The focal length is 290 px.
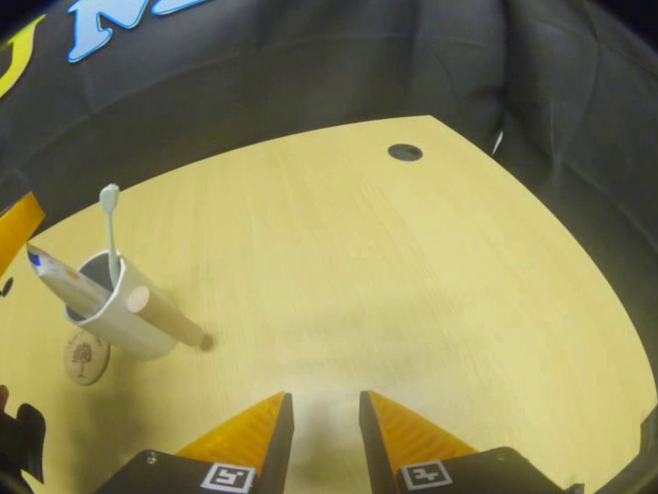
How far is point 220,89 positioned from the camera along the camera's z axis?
38.3cm

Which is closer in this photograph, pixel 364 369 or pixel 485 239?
pixel 364 369

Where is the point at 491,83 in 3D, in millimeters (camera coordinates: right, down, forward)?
(335, -398, 432)

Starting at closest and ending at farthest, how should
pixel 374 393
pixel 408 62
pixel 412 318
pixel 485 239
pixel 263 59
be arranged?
pixel 374 393 < pixel 412 318 < pixel 485 239 < pixel 263 59 < pixel 408 62

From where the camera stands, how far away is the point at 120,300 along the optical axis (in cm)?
16.2

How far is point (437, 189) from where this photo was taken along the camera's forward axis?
336 mm

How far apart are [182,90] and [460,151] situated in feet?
1.51

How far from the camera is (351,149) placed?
42.1 centimetres

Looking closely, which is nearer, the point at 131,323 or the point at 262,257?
the point at 131,323

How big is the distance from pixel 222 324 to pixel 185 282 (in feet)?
0.25

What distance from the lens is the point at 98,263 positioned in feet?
0.63

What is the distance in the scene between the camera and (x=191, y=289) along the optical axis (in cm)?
27.0

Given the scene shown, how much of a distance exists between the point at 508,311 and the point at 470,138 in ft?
1.71

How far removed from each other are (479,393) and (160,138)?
1.948ft

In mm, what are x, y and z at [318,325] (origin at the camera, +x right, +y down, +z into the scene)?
(-9, 76, 235)

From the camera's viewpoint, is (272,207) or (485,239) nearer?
(485,239)

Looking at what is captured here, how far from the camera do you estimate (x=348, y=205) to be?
0.33 metres

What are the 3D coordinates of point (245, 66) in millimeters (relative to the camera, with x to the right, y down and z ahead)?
(-131, -337, 364)

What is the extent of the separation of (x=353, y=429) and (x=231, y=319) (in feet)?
0.50

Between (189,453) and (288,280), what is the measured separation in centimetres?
20.7

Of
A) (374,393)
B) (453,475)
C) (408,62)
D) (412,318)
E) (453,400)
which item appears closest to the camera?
(453,475)

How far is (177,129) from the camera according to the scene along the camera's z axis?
409 mm

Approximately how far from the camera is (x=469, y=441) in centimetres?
14.7
